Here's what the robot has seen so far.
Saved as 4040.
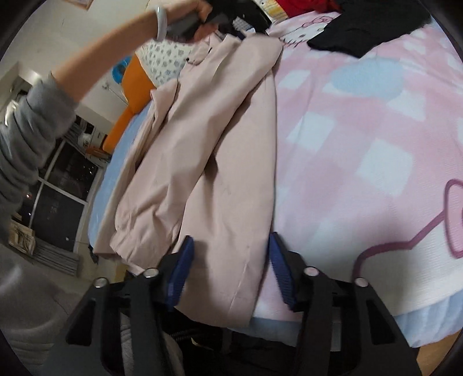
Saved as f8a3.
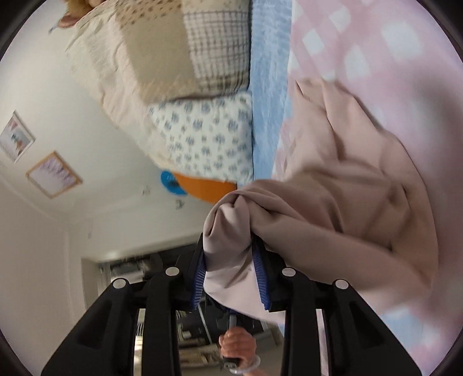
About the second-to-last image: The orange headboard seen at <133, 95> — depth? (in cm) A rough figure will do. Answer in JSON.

{"value_cm": 117}

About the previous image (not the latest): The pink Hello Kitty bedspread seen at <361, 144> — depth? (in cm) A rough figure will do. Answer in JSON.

{"value_cm": 10}

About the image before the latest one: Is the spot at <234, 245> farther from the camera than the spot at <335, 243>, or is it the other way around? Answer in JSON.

{"value": "spot at <234, 245>"}

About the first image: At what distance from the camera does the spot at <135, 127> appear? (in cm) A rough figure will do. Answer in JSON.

{"value_cm": 105}

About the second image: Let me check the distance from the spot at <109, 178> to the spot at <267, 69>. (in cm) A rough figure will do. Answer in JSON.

{"value_cm": 149}

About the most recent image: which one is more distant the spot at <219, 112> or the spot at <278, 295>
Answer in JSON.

{"value": "spot at <219, 112>"}

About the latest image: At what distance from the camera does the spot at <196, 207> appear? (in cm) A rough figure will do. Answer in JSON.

{"value_cm": 172}

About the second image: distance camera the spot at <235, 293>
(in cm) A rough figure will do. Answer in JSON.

{"value_cm": 12}

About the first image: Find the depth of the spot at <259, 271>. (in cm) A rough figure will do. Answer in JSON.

{"value_cm": 11}

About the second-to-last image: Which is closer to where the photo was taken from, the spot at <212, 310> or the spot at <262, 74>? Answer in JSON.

{"value": "spot at <212, 310>"}

